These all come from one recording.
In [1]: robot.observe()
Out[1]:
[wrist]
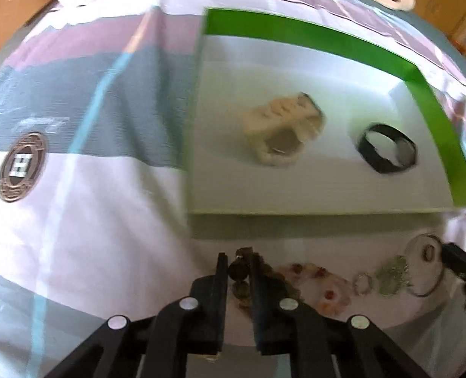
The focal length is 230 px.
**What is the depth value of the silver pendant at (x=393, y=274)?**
Approximately 15.5 cm.

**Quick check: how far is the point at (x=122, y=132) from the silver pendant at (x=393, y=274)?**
I get 25.8 cm.

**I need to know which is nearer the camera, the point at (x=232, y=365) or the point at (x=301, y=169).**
It's the point at (x=232, y=365).

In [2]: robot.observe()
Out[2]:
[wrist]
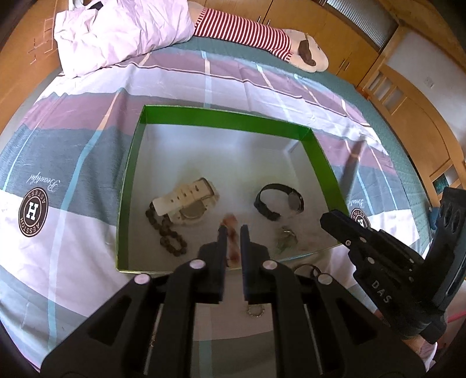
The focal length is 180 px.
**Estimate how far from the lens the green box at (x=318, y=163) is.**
The depth is 27.0 cm.

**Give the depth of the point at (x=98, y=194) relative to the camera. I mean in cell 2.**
Roughly 19.1 cm.

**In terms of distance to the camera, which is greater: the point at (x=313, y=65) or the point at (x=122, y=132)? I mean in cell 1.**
The point at (x=313, y=65), it's more distant.

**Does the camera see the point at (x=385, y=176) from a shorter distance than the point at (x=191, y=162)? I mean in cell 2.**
No.

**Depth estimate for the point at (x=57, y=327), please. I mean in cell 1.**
Looks like 11.0 cm.

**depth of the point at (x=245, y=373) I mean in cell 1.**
Estimated at 11.8 cm.

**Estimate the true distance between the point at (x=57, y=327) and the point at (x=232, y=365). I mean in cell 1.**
About 12.9 cm apart.

